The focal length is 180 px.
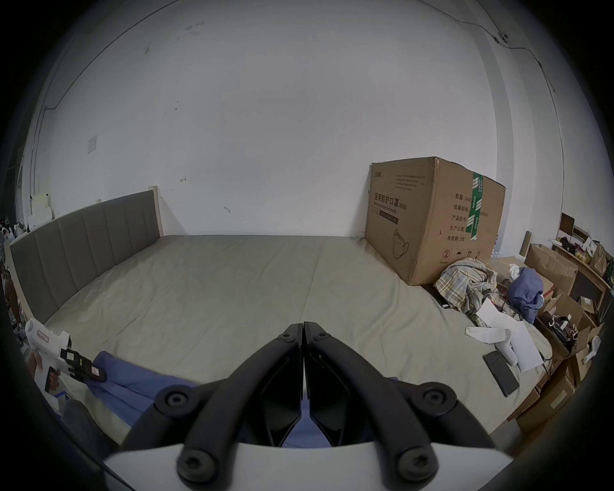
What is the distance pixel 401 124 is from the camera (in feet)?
2.953

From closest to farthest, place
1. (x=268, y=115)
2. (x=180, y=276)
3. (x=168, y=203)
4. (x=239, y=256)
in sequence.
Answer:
1. (x=180, y=276)
2. (x=239, y=256)
3. (x=268, y=115)
4. (x=168, y=203)

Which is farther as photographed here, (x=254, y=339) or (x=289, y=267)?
(x=289, y=267)

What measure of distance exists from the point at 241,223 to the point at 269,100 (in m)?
0.804

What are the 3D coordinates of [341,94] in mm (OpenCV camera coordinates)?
(210, -924, 840)

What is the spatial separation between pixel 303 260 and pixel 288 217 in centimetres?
41.1

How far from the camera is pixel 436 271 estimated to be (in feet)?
2.008

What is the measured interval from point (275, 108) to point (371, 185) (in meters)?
0.763

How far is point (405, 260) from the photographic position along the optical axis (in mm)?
685

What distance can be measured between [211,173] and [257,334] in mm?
1036

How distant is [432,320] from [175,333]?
730mm

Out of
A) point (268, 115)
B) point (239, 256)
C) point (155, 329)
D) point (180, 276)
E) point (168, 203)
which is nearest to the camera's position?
point (155, 329)

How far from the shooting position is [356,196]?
109.6 cm

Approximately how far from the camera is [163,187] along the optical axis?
3.300 feet

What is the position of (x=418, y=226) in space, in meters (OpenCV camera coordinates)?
(0.416, -0.075, 0.599)

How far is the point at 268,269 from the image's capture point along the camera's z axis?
2.369ft

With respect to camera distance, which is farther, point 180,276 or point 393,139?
point 393,139

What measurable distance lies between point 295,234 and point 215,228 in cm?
55.1

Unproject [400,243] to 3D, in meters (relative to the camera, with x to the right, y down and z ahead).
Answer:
(0.407, -0.013, 0.724)

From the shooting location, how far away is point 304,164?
101.5 cm

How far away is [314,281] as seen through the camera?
655mm

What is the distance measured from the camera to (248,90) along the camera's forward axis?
81.3 cm

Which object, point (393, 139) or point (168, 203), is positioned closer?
point (393, 139)
